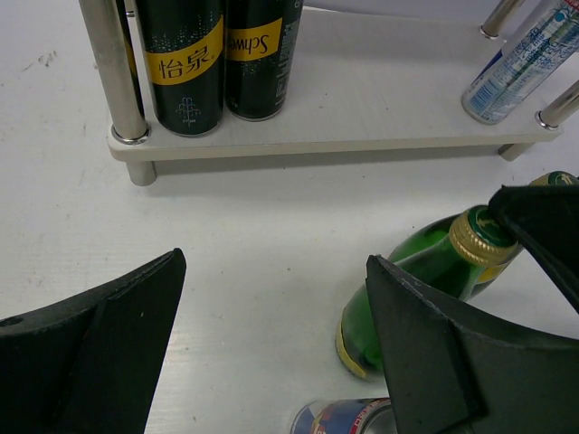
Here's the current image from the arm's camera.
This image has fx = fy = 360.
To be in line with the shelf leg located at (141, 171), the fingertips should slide 5.1 inches to the left.
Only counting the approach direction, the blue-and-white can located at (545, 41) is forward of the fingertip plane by 9.2 inches.
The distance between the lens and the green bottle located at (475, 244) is 6.4 inches.
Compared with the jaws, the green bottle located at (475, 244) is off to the right.
